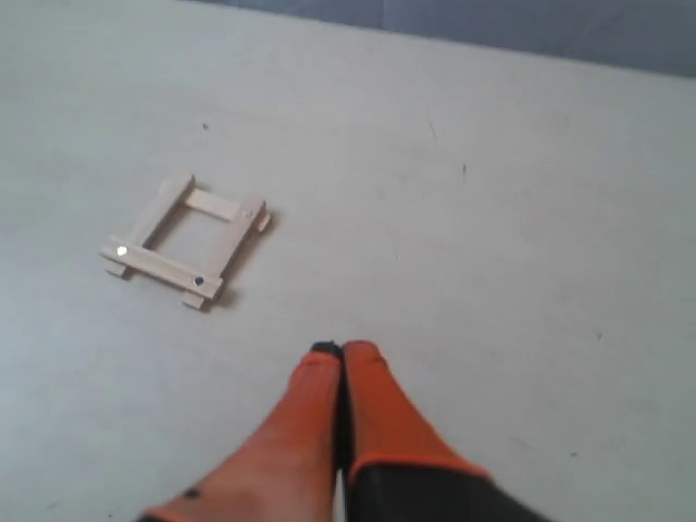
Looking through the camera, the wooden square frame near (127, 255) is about 17.8 in away.
